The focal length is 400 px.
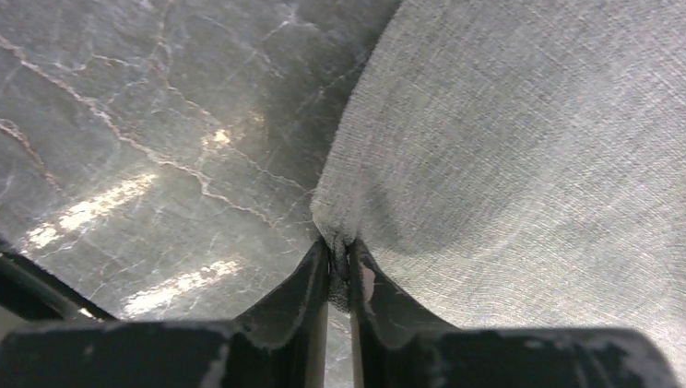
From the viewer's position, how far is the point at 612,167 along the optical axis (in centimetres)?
13.0

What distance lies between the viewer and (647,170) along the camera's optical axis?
132 millimetres

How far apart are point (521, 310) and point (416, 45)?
0.415 feet

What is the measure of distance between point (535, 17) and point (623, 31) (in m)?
0.025

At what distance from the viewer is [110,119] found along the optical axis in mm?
115

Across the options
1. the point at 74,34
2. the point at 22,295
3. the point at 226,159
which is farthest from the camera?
the point at 22,295

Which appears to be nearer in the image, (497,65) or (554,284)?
(497,65)

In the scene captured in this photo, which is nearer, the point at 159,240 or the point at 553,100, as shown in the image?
the point at 553,100

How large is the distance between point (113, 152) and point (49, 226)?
44 mm

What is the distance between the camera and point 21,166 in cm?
12.4

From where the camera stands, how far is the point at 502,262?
0.507 feet

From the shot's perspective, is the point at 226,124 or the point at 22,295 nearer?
the point at 226,124

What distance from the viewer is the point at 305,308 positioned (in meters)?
0.085

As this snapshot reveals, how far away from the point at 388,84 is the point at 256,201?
0.191 ft

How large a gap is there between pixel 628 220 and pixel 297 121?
12.5cm

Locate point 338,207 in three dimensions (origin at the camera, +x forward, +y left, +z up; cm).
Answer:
(13.3, 0.1, -0.5)

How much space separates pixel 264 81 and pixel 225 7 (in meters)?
0.020

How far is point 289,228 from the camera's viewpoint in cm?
14.3

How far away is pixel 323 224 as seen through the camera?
0.448 ft

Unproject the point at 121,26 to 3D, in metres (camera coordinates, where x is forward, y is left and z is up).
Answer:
(0.100, 0.056, 0.042)

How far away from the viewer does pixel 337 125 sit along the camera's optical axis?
0.390ft

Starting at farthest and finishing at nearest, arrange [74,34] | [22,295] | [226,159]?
[22,295]
[226,159]
[74,34]

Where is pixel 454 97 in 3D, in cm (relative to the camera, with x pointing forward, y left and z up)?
(11.5, -3.2, 2.8)
